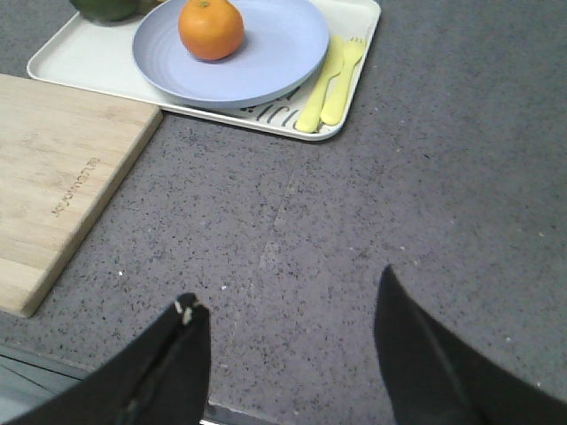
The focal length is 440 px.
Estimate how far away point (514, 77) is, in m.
0.50
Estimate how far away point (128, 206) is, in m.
0.41
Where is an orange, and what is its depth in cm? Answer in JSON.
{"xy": [211, 26], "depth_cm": 47.3}
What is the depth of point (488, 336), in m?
0.33
